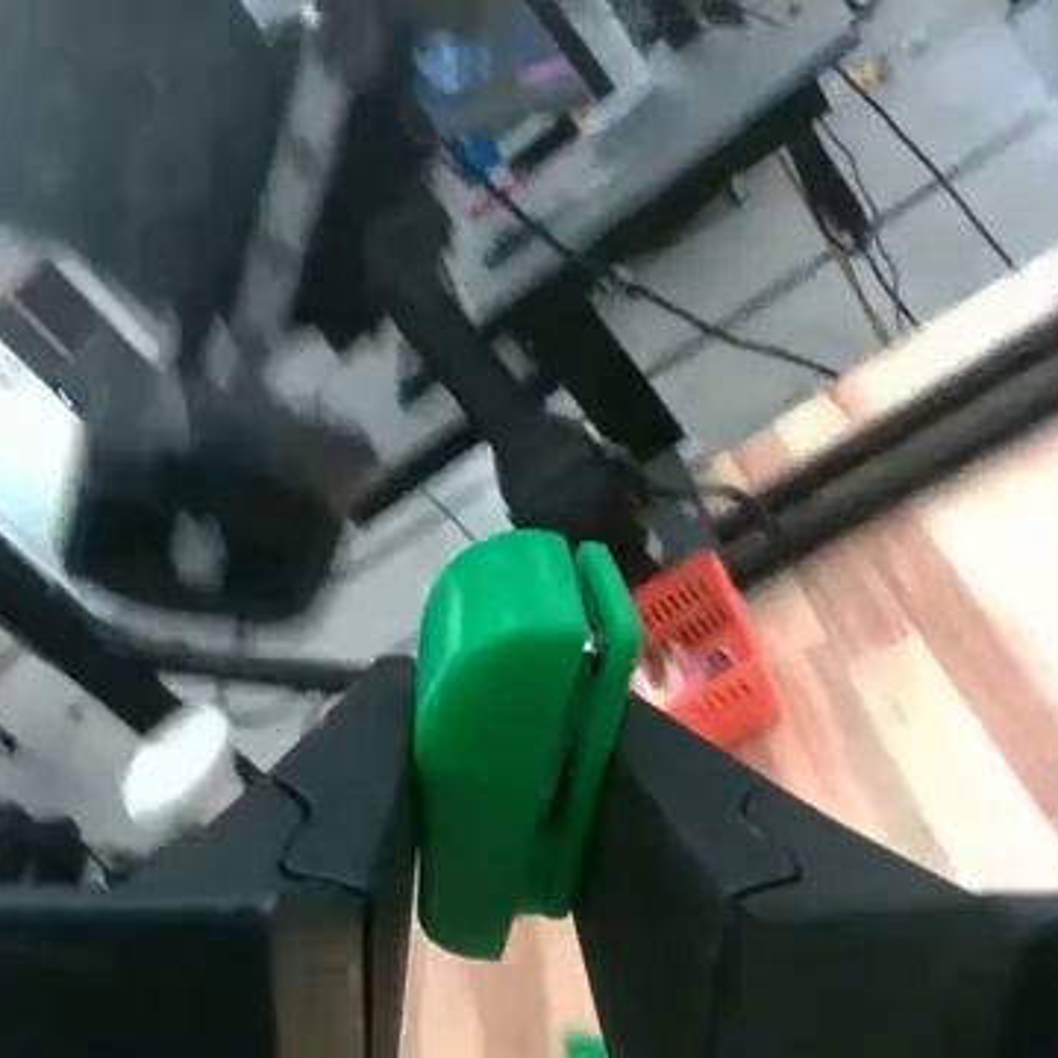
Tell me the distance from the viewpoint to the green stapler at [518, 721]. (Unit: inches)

That's 3.2 inches.

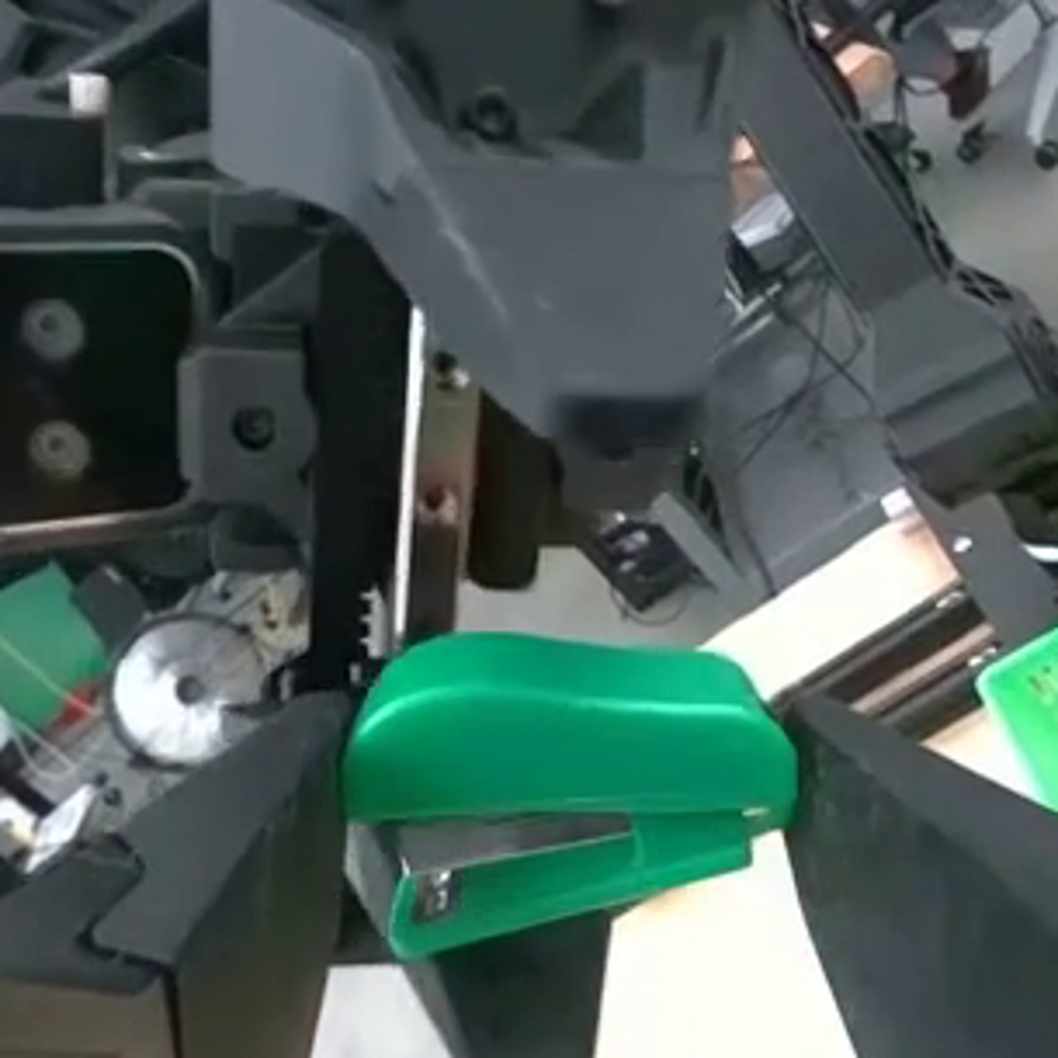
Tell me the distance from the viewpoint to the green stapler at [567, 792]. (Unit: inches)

That's 3.6 inches.

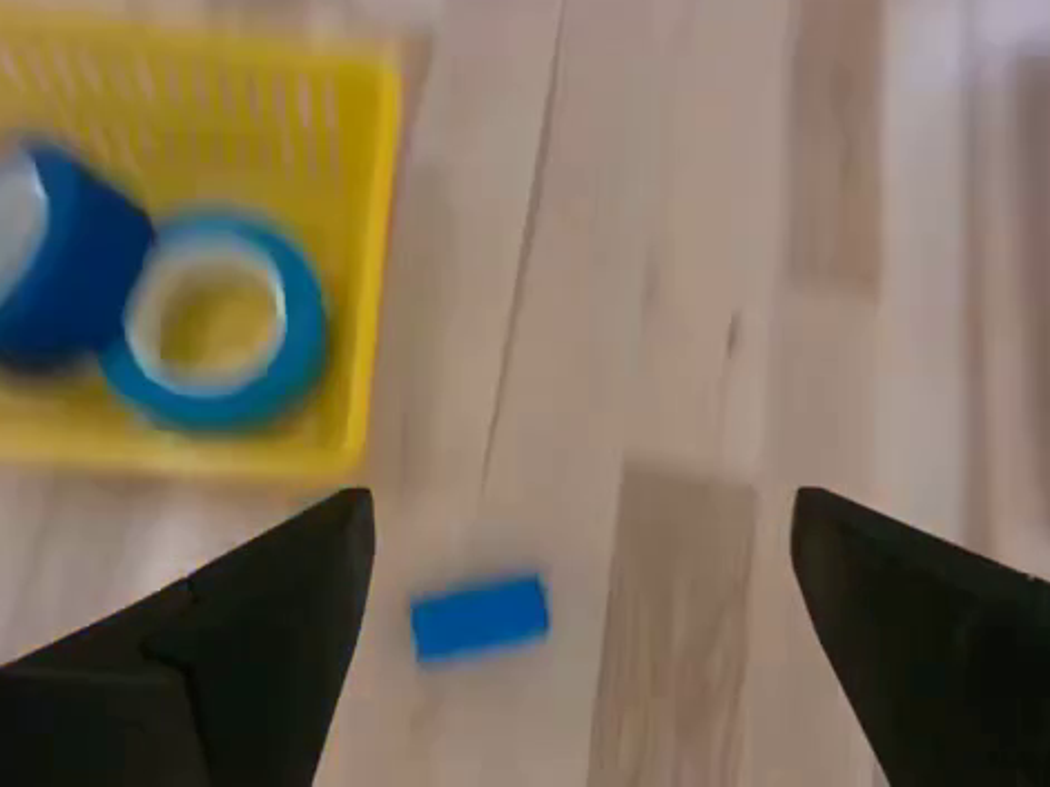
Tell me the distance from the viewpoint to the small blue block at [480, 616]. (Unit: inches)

That's 7.7 inches.

